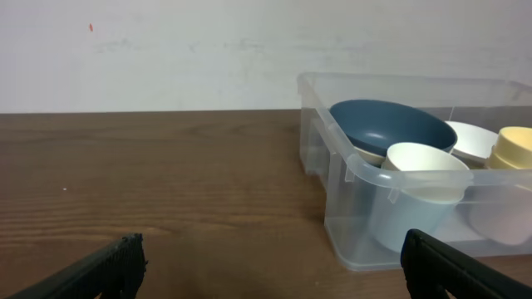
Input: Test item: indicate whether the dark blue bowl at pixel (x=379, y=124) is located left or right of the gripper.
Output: right
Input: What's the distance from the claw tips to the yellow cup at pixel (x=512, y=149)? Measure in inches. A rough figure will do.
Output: 12
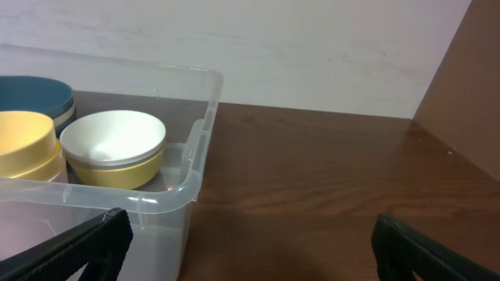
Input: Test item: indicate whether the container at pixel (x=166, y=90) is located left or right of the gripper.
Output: left
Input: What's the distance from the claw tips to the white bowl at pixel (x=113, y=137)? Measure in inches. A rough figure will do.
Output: 13
